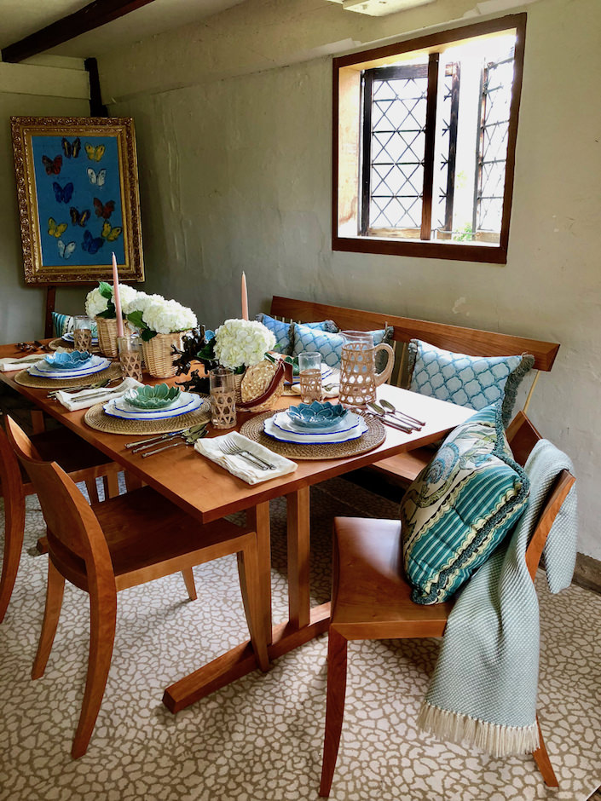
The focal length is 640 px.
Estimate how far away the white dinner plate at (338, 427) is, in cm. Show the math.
Edges: (272, 418), (361, 420)
Actual span ≈ 26.3 cm
Span in the image = √((361 - 272)² + (420 - 418)²) = 89 px
Distance = focal length · actual span / span in the image = 640 · 26.3 / 89 = 189.1 cm
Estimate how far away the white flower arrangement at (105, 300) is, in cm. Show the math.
Edges: (86, 298), (136, 298)
Actual span ≈ 21.6 cm
Span in the image = 136 - 86 = 50 px
Distance = focal length · actual span / span in the image = 640 · 21.6 / 50 = 276.5 cm
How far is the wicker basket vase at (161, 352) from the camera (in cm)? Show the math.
Edges: (164, 334), (164, 378)
Actual span ≈ 17.2 cm
Span in the image = 378 - 334 = 44 px
Distance = focal length · actual span / span in the image = 640 · 17.2 / 44 = 250.2 cm
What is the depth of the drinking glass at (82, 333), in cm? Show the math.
Edges: (82, 315), (82, 351)
Actual span ≈ 16.4 cm
Span in the image = 351 - 315 = 36 px
Distance = focal length · actual span / span in the image = 640 · 16.4 / 36 = 291.6 cm
